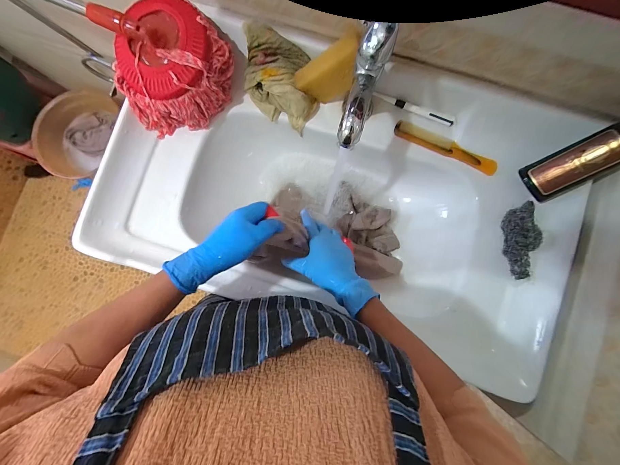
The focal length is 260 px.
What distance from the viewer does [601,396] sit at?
1.176ft

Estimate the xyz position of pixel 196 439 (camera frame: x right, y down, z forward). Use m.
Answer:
(-0.062, 0.113, 0.144)

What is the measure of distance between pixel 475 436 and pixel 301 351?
7.16 inches

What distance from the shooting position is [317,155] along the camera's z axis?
601 mm

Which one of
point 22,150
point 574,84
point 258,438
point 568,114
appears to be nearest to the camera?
point 258,438

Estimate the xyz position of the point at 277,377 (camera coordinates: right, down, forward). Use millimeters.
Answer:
(-23, 101, 185)

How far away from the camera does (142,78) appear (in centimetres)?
43.9

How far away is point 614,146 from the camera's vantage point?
1.265ft

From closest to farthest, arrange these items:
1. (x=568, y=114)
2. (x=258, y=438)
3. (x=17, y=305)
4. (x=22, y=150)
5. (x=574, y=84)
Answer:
(x=258, y=438), (x=574, y=84), (x=568, y=114), (x=22, y=150), (x=17, y=305)

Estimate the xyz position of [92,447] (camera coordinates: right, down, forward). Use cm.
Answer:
(-11.2, 11.1, 13.6)

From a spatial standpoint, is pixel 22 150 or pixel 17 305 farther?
pixel 17 305

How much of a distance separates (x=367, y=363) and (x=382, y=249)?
0.403 meters

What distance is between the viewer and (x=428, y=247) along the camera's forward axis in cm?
53.3

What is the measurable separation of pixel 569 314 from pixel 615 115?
314 millimetres

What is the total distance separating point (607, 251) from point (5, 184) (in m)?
2.260

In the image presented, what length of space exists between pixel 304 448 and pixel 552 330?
1.583ft

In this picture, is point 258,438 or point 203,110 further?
point 203,110

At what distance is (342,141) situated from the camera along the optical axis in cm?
36.4

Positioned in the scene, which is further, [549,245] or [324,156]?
[324,156]

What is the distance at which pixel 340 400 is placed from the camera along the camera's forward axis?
0.169 m

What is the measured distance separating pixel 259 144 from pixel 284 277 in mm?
294

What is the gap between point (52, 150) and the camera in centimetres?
102.3

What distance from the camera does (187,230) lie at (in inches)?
20.95
